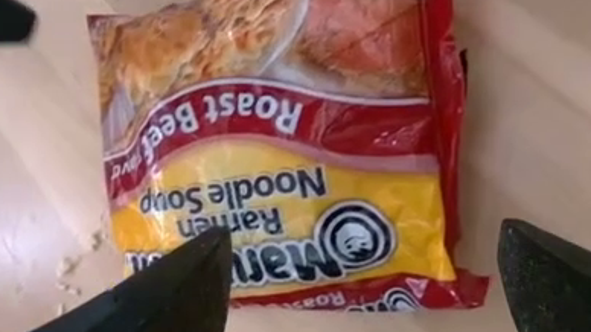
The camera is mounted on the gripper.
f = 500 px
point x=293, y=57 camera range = 14.5cm
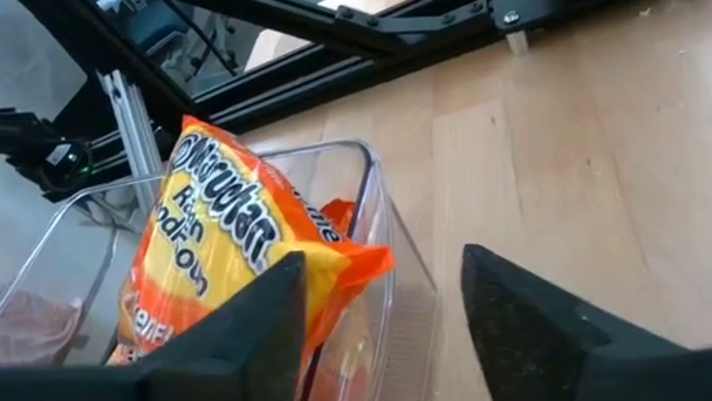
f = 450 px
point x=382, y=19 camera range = 33.0cm
